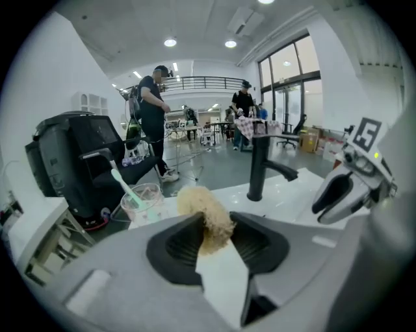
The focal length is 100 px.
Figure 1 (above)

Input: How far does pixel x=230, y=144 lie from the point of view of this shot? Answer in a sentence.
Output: Pixel x=230, y=144 has a depth from the camera of 3.3 meters.
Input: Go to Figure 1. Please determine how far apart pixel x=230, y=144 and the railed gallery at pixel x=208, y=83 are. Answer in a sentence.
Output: The actual distance between pixel x=230, y=144 and the railed gallery at pixel x=208, y=83 is close to 4.5 meters.
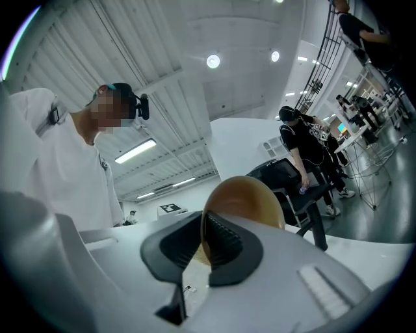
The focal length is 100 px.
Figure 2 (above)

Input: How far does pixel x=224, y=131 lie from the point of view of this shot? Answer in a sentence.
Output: The photo places pixel x=224, y=131 at a depth of 3.2 meters.
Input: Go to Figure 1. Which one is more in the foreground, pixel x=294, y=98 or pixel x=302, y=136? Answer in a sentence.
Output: Pixel x=294, y=98 and pixel x=302, y=136 differ in depth, and the closer of them is pixel x=302, y=136.
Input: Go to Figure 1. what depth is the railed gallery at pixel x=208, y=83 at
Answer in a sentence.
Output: Seen from the camera, the railed gallery at pixel x=208, y=83 lies at a depth of 4.8 meters.
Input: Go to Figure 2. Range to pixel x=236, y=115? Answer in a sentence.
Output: The depth of pixel x=236, y=115 is 6.2 meters.
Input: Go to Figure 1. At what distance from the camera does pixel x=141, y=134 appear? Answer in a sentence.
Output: Seen from the camera, pixel x=141, y=134 lies at a depth of 1.0 meters.
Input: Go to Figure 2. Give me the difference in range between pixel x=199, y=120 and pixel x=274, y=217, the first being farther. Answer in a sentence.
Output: Depth-wise, pixel x=199, y=120 exceeds pixel x=274, y=217 by 1.9 meters.
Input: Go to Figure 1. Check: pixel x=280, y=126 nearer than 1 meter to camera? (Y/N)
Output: N.
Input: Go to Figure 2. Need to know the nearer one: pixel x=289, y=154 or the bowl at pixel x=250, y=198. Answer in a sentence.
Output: Out of pixel x=289, y=154 and the bowl at pixel x=250, y=198, closest to the camera is the bowl at pixel x=250, y=198.
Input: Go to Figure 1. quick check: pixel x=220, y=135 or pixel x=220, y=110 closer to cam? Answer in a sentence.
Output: Between pixel x=220, y=135 and pixel x=220, y=110, the one more in the foreground is pixel x=220, y=135.
